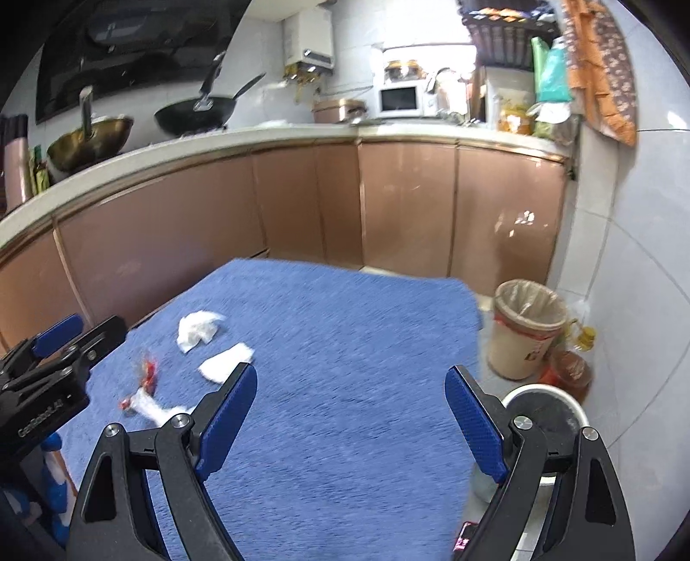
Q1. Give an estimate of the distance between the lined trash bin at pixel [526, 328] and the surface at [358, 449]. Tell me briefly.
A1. Approximately 64.8 cm.

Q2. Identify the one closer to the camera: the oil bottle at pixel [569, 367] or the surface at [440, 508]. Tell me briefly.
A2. The nearer one is the surface at [440, 508].

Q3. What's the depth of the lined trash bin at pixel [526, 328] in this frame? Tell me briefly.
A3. Approximately 63.8 cm.

